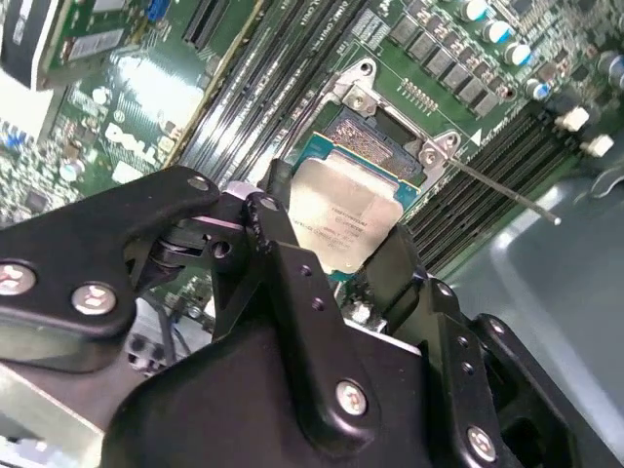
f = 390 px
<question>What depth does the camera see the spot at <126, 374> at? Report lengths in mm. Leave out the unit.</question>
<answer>61</answer>
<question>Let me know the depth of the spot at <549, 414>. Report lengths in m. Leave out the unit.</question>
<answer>0.089</answer>
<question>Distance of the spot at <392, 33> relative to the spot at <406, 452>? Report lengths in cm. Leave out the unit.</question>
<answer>15.7</answer>
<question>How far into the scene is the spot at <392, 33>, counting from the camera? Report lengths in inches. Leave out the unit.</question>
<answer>6.4</answer>
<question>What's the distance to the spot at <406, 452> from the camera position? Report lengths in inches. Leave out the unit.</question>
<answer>2.6</answer>
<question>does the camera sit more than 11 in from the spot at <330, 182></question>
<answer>No.</answer>
